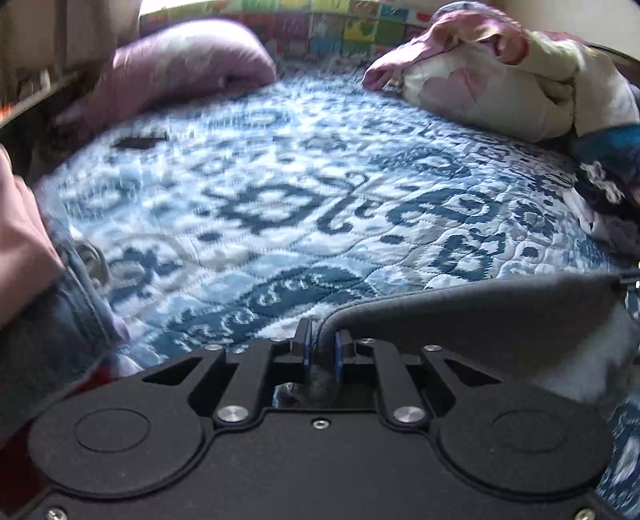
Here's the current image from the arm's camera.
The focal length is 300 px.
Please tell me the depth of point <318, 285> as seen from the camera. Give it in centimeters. 29.8 cm
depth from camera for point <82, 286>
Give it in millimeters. 138 mm
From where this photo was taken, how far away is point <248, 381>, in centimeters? 7.5 cm
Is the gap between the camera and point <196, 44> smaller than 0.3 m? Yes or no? no
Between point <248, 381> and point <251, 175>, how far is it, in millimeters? 427 mm
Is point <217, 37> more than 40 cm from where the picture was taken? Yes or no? yes
